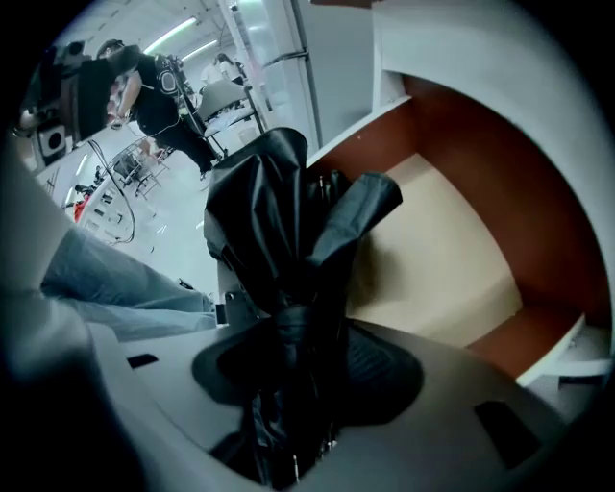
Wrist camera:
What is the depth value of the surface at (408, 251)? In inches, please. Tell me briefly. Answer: 6.4 inches.
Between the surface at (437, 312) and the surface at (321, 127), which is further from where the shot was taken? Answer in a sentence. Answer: It's the surface at (321, 127).
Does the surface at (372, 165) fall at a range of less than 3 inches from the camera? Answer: No
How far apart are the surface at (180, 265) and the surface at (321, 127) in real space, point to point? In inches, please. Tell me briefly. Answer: Straight line: 71.8 inches.
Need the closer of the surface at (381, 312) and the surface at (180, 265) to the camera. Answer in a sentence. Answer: The nearer one is the surface at (381, 312).
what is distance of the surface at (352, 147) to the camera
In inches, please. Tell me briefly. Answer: Estimated at 5.7 inches.
